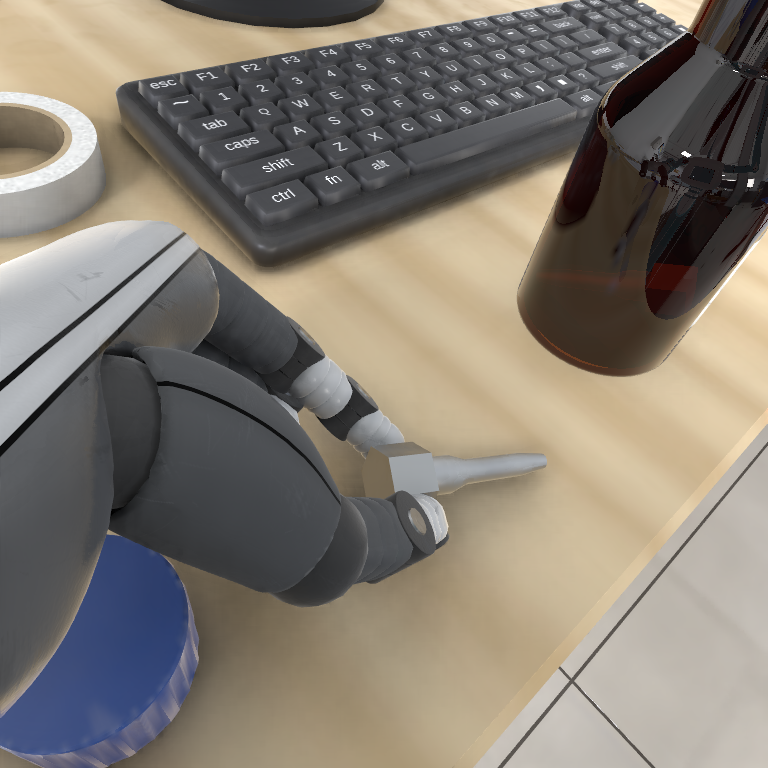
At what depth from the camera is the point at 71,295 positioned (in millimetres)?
84

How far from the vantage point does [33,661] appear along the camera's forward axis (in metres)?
0.063

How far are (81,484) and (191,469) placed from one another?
17 millimetres

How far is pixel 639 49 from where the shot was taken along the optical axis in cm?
42.8

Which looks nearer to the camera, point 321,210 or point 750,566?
point 321,210

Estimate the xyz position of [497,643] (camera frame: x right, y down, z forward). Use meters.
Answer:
(0.032, 0.074, 0.172)

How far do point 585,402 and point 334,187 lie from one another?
0.465 ft

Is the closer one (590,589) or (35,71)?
(590,589)

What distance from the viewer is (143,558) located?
0.479ft

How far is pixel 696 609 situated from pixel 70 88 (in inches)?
43.44

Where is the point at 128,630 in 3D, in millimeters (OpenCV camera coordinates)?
(-58, 56, 135)

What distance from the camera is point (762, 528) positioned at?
3.678 ft

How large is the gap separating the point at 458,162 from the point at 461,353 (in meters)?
0.121

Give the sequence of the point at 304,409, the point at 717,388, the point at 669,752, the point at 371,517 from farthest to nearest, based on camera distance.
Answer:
the point at 669,752 > the point at 717,388 > the point at 304,409 > the point at 371,517

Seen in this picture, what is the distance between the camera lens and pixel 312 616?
0.553 ft

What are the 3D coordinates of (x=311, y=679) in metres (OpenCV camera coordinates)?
(-0.019, 0.078, 0.158)

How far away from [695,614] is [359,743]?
1033 millimetres

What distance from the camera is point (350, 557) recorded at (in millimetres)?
109

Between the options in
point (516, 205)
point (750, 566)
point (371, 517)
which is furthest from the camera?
point (750, 566)

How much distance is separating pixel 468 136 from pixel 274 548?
0.899ft

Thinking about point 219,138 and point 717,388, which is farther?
point 219,138

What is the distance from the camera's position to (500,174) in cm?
32.2

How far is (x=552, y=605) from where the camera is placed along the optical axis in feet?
0.594
